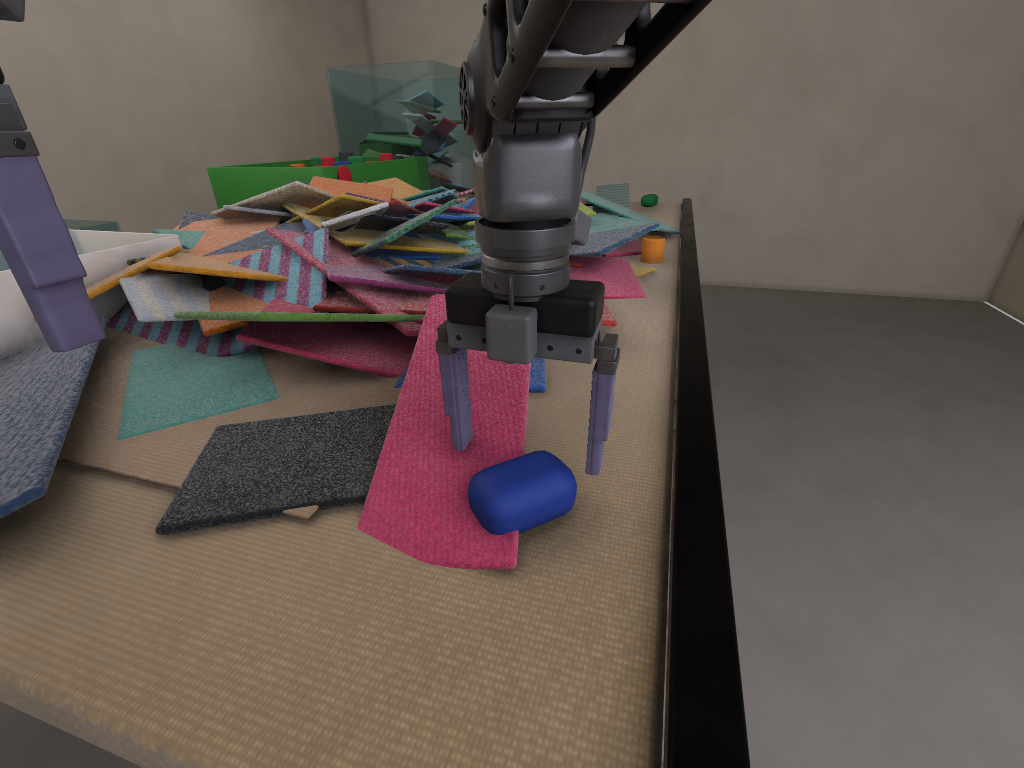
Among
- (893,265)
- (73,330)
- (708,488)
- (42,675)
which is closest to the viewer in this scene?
(73,330)

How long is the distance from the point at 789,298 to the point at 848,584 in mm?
2570

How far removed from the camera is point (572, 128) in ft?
0.930

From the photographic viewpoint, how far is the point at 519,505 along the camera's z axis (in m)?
0.376

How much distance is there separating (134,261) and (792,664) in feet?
5.118

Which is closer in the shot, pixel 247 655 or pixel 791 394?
pixel 247 655

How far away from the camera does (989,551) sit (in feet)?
4.313

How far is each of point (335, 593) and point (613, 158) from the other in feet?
12.027

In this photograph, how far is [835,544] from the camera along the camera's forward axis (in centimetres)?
134.7

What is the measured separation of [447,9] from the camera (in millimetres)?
3347

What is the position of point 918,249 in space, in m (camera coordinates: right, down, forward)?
(2.658, -0.879, 3.144)

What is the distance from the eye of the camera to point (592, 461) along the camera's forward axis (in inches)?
15.52

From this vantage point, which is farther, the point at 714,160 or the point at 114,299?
the point at 714,160

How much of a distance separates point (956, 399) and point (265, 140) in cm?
374.2

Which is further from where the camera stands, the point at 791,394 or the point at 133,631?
the point at 791,394

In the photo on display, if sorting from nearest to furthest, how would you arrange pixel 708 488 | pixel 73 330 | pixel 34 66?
1. pixel 73 330
2. pixel 708 488
3. pixel 34 66

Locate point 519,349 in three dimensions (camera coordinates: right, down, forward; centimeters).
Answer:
(0.5, -2.4, 32.9)

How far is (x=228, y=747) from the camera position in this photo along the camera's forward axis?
0.871 feet

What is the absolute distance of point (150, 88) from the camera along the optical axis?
2.189 metres

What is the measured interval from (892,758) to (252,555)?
1.179 m

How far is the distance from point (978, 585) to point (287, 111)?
3.789m

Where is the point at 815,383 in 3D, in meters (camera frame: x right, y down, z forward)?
(1.387, -0.002, 2.198)

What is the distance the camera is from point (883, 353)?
2.473 meters
